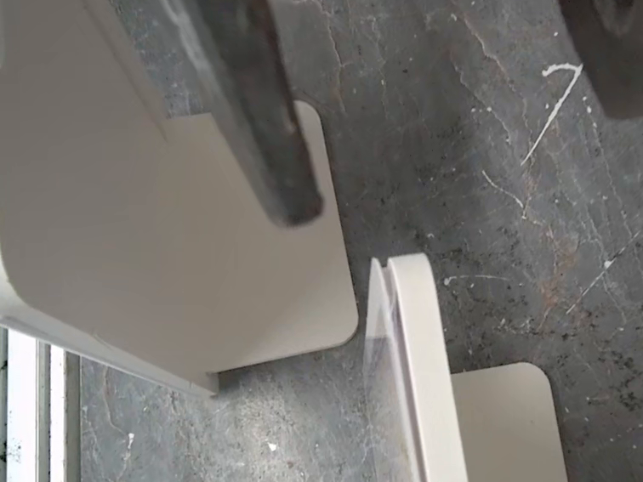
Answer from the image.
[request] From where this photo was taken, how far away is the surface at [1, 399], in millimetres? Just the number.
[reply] 411
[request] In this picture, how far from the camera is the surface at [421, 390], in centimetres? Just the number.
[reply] 10.9
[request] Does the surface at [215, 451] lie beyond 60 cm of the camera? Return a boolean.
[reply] false
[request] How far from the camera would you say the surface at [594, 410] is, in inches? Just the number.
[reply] 11.2
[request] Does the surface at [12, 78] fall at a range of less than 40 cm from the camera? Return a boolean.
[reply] true
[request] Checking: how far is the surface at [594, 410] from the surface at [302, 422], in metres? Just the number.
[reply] 0.171
